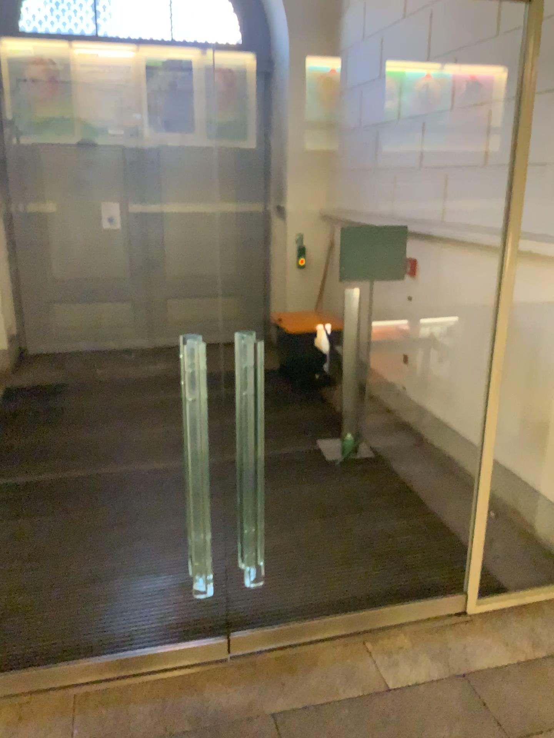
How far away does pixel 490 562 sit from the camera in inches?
142

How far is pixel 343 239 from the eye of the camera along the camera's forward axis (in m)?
4.70

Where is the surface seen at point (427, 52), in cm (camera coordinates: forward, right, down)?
(475, 116, -237)

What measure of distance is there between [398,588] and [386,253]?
235 cm

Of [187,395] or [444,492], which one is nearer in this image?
[187,395]

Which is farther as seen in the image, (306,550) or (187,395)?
(306,550)

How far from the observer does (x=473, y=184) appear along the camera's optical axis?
4266 millimetres

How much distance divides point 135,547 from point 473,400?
2.53 metres

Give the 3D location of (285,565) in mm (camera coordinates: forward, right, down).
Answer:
(3578, 57, 1181)

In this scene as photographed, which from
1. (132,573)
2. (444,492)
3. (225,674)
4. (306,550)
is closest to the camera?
(225,674)

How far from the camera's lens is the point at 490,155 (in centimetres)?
407

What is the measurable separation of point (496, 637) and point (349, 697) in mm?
834

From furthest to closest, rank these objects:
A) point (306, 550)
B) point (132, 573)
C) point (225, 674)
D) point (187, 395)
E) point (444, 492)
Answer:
1. point (444, 492)
2. point (306, 550)
3. point (132, 573)
4. point (225, 674)
5. point (187, 395)

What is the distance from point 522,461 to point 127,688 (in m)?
2.68

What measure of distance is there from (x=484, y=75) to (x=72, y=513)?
399cm

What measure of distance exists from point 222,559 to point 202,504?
0.31 m

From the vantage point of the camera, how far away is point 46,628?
120 inches

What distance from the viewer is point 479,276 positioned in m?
4.28

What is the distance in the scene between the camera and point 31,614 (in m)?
3.15

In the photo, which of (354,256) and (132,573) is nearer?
(132,573)

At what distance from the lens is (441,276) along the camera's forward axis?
15.7 ft

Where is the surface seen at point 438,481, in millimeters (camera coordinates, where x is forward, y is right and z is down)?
(4539, 1193, 884)

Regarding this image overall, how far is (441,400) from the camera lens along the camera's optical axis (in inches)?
191
